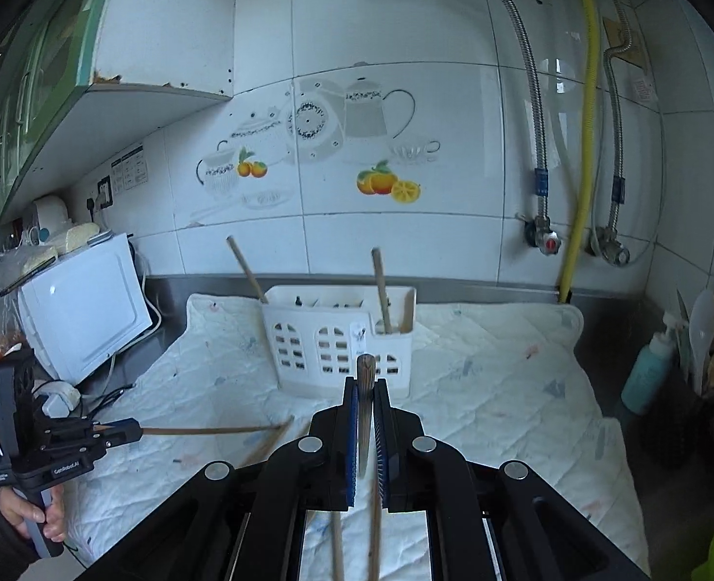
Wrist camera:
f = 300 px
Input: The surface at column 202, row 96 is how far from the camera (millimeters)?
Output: 378 mm
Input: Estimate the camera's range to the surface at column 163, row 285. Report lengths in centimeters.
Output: 64.7 cm
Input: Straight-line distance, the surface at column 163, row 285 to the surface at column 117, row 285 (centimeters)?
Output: 13.9 cm
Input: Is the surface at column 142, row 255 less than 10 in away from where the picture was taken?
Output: no
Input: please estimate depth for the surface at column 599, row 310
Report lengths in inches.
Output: 15.6 in
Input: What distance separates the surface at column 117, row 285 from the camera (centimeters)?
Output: 51.6 cm
